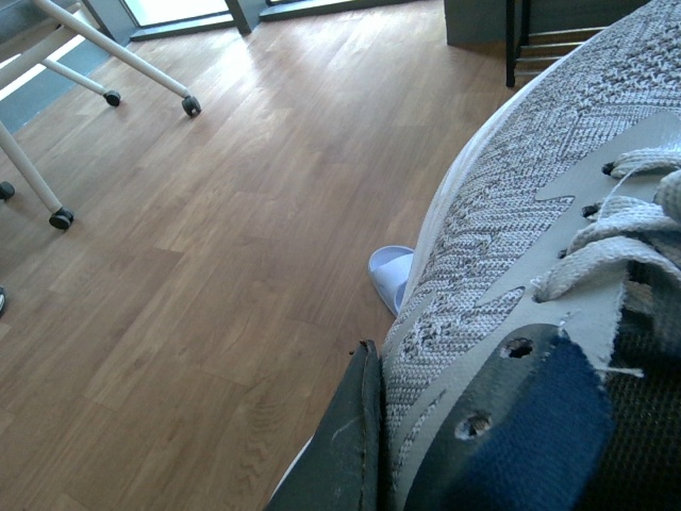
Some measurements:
Is pixel (134, 104) nearer to the point the photo was taken from than pixel (166, 179)?
a) Yes b) No
Answer: b) No
Is pixel (60, 261) nearer to the point the photo was taken from than pixel (152, 492)?
a) Yes b) No
Answer: b) No
Is pixel (510, 344) nearer to the point the photo was taken from than pixel (227, 200)?
a) No b) Yes
Answer: b) Yes
How far away from the viewer does pixel (23, 262) sit?
a) 2211 mm b) 1144 mm
Answer: b) 1144 mm
Next, the distance between pixel (23, 262) and pixel (134, 104).
a) 475 mm b) 789 mm
Answer: b) 789 mm
What's the distance between pixel (510, 344) and pixel (60, 261)?
a) 649 mm b) 4831 mm c) 1267 mm d) 2473 mm
Answer: c) 1267 mm
